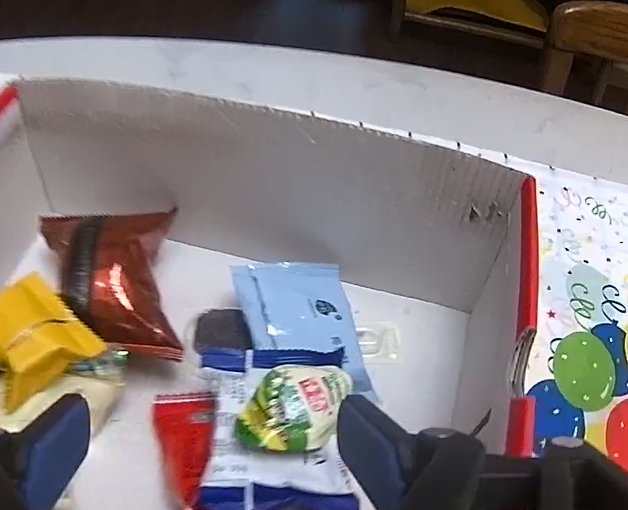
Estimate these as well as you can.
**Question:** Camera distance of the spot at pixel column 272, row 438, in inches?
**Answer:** I'd say 8.6 in.

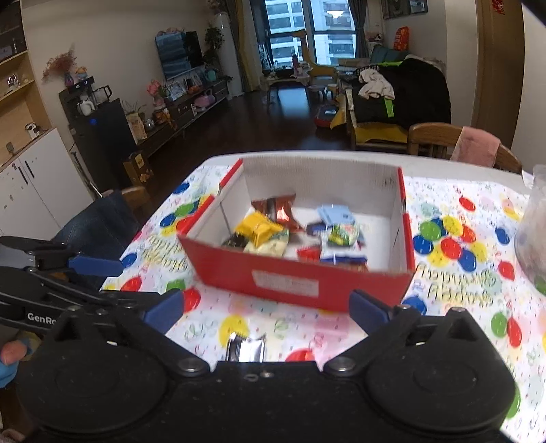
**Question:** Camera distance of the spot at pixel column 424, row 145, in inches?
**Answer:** I'd say 29.1 in.

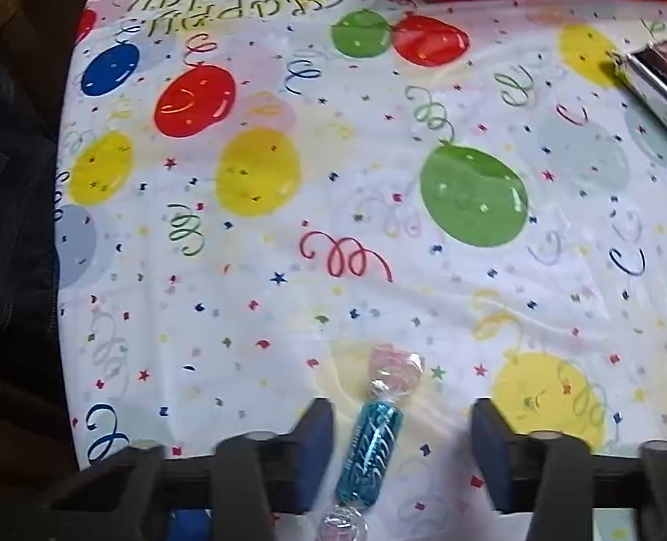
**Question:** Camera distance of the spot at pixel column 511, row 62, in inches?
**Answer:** I'd say 9.9 in.

